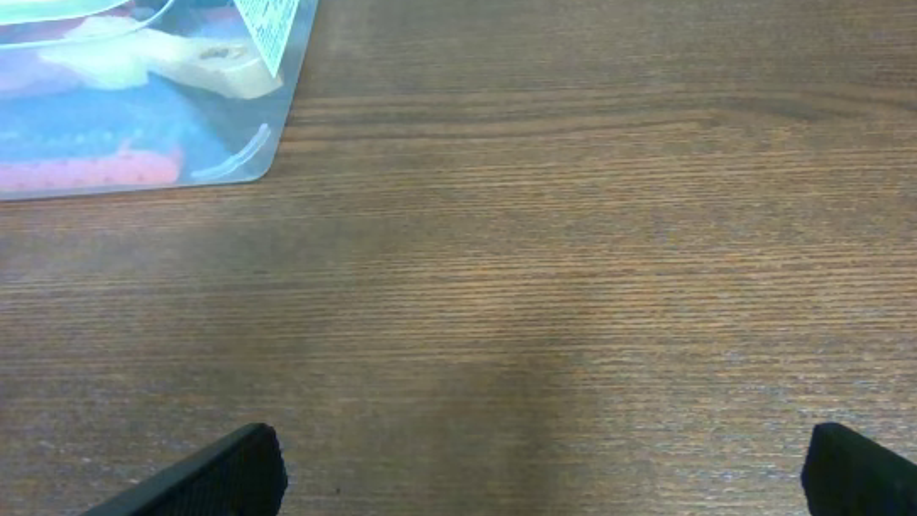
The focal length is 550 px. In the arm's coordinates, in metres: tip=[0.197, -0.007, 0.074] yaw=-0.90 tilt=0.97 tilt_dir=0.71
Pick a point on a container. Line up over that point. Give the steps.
Container: pixel (156, 32)
Where the gripper would land: (551, 508)
Error right in the image ≈ -0.125 m
Error up in the image ≈ 0.131 m
Image right, in the arm's axes = (cos(yaw), sin(yaw)) = (cos(-0.90), sin(-0.90)) = (0.622, -0.783)
Image up, in the arm's axes = (-sin(yaw), cos(yaw)) = (0.783, 0.622)
Move = error right × image right + error up × image up = -0.125 × (0.622, -0.783) + 0.131 × (0.783, 0.622) = (0.025, 0.179) m
Goal = tip + move = (0.197, -0.007) + (0.025, 0.179) = (0.222, 0.172) m
Length of the move = √(0.025² + 0.179²) = 0.181 m
Lined up before moving (within 0.02 m)? 0.181 ≥ 0.02, so no
